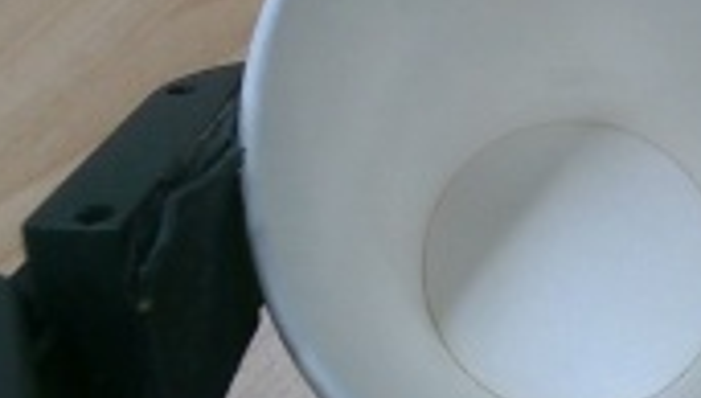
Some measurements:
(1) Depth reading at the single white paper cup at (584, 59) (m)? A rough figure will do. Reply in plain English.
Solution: Judging by eye, the single white paper cup at (584, 59) is 0.14 m from the camera.
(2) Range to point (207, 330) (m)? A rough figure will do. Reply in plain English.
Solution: From the lens, point (207, 330) is about 0.09 m away.
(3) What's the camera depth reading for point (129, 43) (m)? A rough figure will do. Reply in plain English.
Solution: The distance between the camera and point (129, 43) comes out to 0.19 m.
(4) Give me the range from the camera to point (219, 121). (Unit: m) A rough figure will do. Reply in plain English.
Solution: Point (219, 121) lies at roughly 0.09 m from the camera.
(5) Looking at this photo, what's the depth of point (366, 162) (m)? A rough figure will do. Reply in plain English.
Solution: Relative to the camera, point (366, 162) sits at a depth of 0.12 m.
